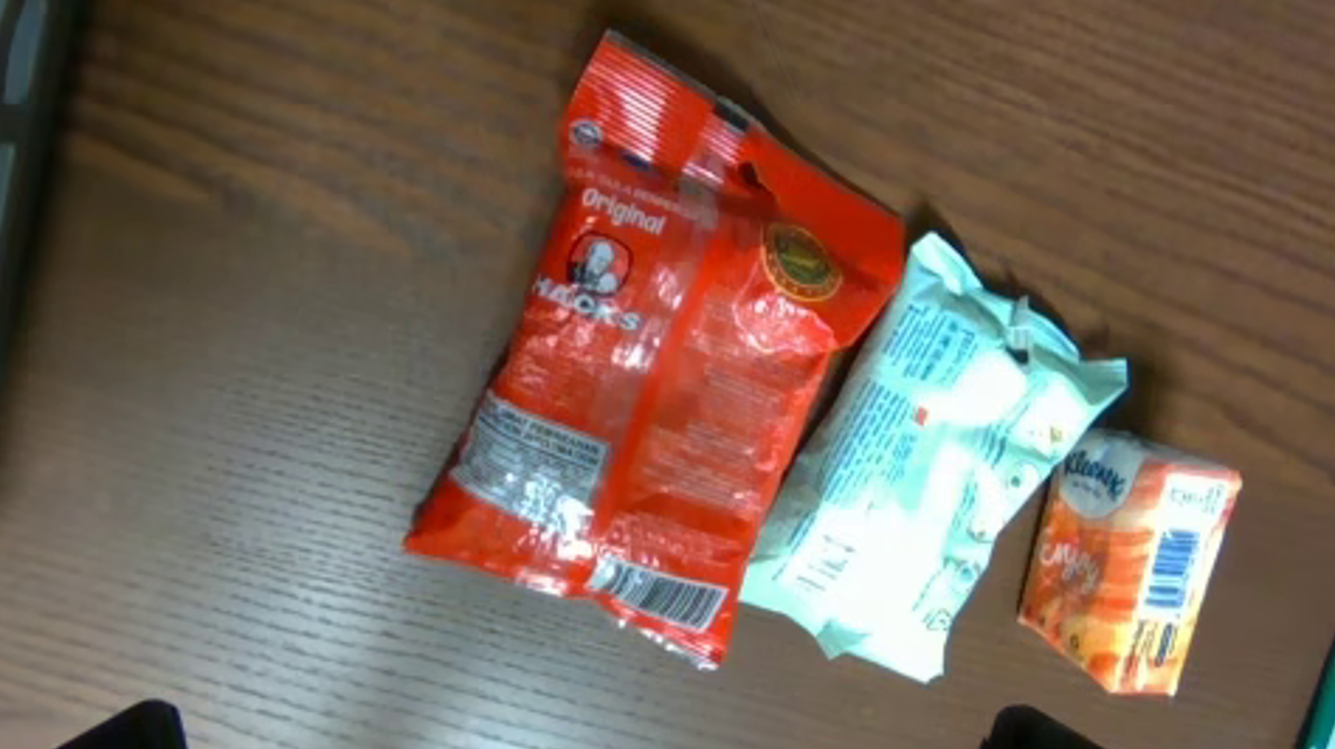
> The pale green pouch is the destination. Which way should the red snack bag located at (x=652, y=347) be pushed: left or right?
Right.
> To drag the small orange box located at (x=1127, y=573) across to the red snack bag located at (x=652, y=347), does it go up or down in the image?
Up.
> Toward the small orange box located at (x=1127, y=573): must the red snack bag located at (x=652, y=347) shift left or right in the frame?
Right.
